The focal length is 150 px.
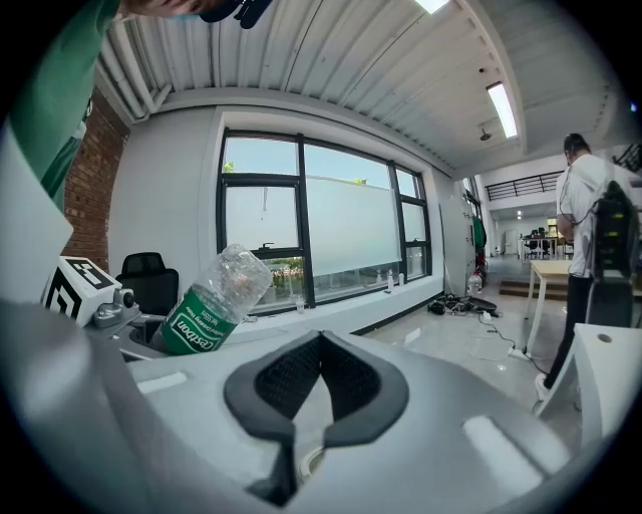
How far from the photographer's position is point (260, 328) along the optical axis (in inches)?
48.44

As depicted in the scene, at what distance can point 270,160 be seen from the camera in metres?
1.54

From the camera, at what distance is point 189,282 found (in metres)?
0.99

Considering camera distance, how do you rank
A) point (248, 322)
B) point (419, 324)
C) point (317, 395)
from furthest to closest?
point (419, 324) > point (248, 322) > point (317, 395)

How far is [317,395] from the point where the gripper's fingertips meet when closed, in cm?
123.6

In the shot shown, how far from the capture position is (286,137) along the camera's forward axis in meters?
1.56

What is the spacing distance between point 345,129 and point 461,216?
2.34 m

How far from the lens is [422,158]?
222.9 cm

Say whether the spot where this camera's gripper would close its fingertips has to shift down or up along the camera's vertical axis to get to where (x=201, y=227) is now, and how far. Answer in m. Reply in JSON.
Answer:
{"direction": "up", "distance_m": 0.300}

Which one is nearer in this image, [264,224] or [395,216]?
[264,224]

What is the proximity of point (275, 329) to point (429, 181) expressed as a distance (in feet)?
11.71

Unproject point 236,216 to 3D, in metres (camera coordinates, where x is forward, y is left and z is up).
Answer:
(1.408, 0.901, 0.426)

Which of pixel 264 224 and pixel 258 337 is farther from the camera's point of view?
pixel 264 224

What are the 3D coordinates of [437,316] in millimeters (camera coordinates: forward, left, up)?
(1745, -1609, -832)

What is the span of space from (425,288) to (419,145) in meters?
2.57

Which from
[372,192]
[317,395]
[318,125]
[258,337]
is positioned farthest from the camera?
[372,192]

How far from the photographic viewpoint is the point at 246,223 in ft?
4.77

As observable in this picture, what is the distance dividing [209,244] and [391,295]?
2106mm

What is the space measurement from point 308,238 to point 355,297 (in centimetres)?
98.5

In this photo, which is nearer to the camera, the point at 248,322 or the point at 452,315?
the point at 248,322

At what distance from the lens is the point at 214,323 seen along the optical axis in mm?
116

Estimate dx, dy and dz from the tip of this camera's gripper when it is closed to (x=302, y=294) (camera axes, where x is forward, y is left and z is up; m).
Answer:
(1.612, 0.236, -0.379)

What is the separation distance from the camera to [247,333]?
1168 mm

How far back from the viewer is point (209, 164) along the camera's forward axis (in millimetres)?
1021

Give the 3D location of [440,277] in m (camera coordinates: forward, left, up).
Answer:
(2.429, -2.226, -0.380)

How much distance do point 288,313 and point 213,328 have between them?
1562 mm

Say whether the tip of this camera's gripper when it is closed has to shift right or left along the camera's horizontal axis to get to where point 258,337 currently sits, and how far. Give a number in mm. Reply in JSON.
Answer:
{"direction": "left", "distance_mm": 578}
